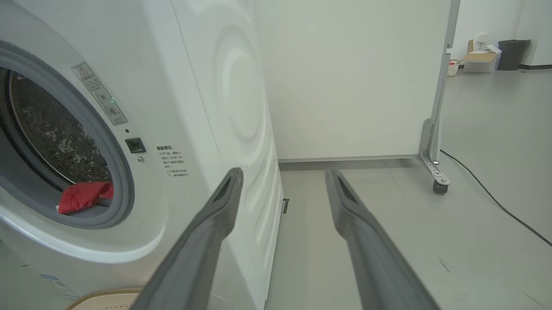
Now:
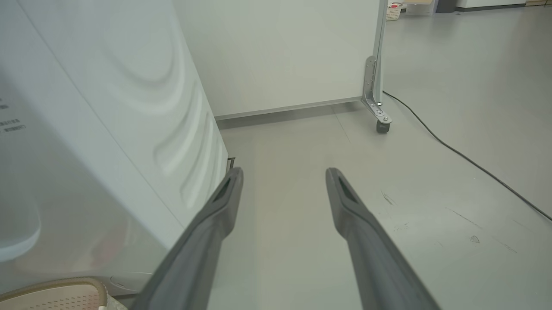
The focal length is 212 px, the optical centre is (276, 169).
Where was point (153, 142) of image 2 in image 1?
[245, 186]
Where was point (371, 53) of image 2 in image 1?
[430, 116]
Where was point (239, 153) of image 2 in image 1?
[294, 195]
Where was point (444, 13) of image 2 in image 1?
[506, 70]
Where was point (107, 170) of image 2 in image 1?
hidden
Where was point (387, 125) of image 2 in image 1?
[445, 186]
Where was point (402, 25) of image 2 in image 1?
[460, 81]
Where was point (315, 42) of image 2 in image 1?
[375, 104]
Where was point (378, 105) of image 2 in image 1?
[435, 164]
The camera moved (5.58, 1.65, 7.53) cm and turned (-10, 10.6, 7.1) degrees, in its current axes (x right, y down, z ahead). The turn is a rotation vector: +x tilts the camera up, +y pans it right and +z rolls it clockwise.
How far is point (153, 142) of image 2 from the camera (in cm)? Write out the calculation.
In image 1: (245, 186)
Lens distortion: small
Without the rotation = (245, 186) rotated by (10, -10.6, -7.1) degrees = (204, 155)
Disparity in x = 204 − 153 = 51 px
Pixels from centre = 204 − 276 = -72 px
Depth = (focal length × move right − pixels from centre × move ahead) / disparity = (212 × 5.58 − (-72) × 7.53) / 51 = (1182.96 − (-542.16)) / 51 = 1725.12 / 51 = 33.8 cm
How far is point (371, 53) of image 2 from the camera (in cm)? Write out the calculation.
In image 1: (430, 116)
Lens distortion: small
Without the rotation = (430, 116) rotated by (10, -10.6, -7.1) degrees = (375, 67)
Disparity in y = 67 − 53 = 14 px
Pixels from centre = 67 − 169 = -102 px
Depth = (focal length × move down − pixels from centre × move ahead) / disparity = (212 × 1.65 − (-102) × 7.53) / 14 = (349.8 − (-768.06)) / 14 = 1117.86 / 14 = 79.8 cm
